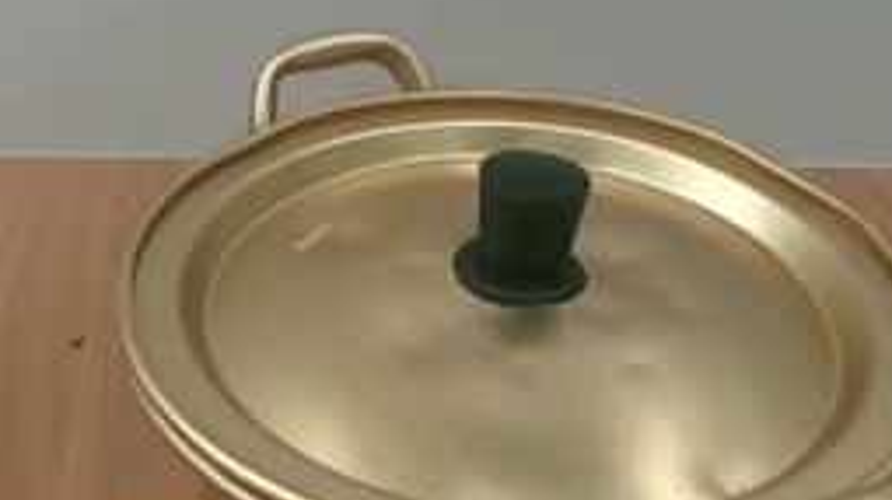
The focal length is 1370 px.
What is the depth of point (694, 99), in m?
0.494
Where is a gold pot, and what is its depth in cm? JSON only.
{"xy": [578, 389], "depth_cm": 26.0}
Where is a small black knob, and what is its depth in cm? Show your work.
Location: (522, 260)
Edges: (519, 306), (525, 152)
Apparent span = √((525 - 519)² + (306 - 152)²) = 154 px
Actual span ≈ 3.1 cm
Depth = focal length · actual span / apparent span = 1370 · 3.1 / 154 = 27.6 cm
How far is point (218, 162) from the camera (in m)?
0.327
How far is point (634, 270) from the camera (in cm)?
29.5
